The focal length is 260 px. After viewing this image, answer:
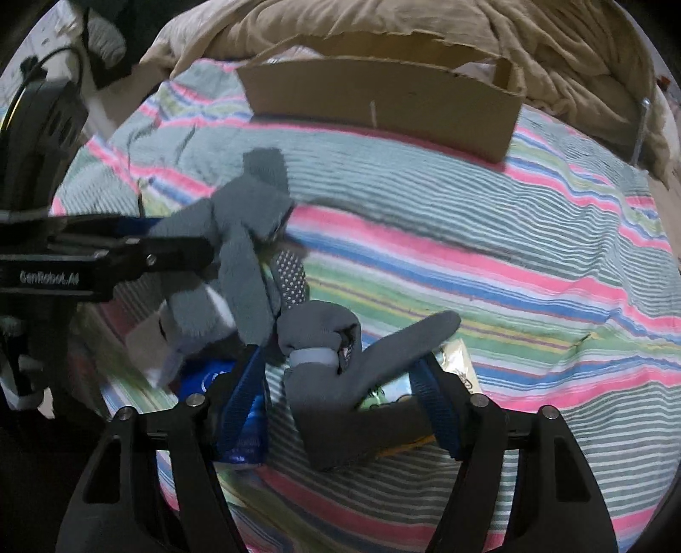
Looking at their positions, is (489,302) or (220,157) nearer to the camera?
(489,302)

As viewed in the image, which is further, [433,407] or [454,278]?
[454,278]

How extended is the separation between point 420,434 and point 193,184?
0.266m

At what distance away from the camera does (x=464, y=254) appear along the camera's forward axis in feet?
0.487

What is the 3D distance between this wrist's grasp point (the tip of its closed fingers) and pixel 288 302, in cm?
3.7

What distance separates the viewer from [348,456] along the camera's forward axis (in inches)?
3.93

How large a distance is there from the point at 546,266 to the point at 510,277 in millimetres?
30

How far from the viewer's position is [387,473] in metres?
0.107

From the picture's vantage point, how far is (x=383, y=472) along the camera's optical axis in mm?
108

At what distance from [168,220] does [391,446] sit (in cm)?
17.7

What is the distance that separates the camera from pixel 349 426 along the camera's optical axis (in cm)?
10.5

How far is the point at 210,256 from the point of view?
0.459 ft

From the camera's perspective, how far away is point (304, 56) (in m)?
0.210

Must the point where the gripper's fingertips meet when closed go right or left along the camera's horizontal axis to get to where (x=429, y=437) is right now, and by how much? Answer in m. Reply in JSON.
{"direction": "right", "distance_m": 0.044}

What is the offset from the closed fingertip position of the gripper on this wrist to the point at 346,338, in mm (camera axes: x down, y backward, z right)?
(-6, -3, 4)

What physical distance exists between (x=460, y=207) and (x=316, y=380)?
13.4 centimetres

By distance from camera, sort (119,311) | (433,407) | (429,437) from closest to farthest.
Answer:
(433,407)
(429,437)
(119,311)

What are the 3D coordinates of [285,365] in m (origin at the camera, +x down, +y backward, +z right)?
(0.051, -0.148, -0.030)

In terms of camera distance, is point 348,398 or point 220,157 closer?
point 348,398

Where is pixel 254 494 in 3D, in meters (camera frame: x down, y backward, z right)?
(0.127, -0.110, -0.048)

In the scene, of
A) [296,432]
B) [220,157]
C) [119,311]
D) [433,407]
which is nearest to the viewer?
[433,407]

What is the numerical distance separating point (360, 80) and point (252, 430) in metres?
0.242

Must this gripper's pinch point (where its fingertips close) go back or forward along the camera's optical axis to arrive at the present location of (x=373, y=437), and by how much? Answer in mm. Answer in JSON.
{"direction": "back", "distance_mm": 27}

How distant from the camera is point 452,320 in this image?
0.359ft

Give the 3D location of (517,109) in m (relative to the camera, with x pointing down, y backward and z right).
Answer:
(-0.112, -0.115, 0.120)

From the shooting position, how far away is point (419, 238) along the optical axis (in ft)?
0.518

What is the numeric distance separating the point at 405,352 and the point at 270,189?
11.4cm
